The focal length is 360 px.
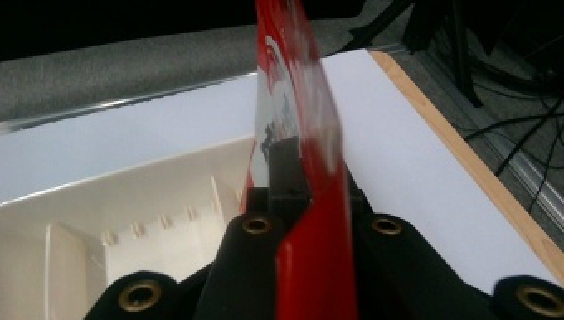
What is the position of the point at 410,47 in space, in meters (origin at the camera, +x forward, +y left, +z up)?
(1.517, -0.535, 0.471)

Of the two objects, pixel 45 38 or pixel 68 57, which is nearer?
pixel 45 38

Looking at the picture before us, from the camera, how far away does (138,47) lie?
4.687 ft

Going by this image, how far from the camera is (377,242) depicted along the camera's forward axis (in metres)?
0.068

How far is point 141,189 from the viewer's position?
289mm

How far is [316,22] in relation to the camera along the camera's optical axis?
156.7 centimetres

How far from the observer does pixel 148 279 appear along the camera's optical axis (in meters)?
0.061

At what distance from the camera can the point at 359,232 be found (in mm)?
72

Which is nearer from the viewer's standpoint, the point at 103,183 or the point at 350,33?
the point at 103,183

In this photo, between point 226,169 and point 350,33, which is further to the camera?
point 350,33

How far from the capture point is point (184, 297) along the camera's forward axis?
0.060 m

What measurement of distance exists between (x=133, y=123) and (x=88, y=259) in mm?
162

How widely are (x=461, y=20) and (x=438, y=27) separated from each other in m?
0.162

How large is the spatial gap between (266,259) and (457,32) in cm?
145.5

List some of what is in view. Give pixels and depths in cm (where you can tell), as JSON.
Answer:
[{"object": "red packet", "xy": [325, 218]}, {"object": "white tray", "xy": [20, 236], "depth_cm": 26.7}]

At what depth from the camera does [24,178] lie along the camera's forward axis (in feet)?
1.180

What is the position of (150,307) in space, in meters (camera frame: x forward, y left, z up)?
(0.055, 0.020, -0.023)

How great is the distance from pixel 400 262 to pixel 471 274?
0.314 m
